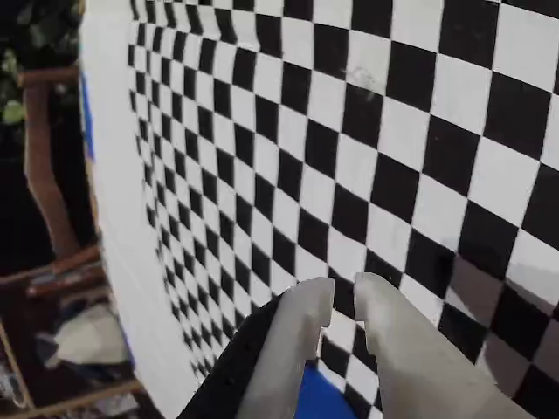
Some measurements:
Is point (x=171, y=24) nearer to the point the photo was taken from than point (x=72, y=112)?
Yes.
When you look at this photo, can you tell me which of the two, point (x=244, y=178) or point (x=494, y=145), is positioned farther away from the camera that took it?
point (x=244, y=178)
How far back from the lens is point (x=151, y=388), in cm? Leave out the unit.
65.7
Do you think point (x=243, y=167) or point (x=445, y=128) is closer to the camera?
point (x=445, y=128)
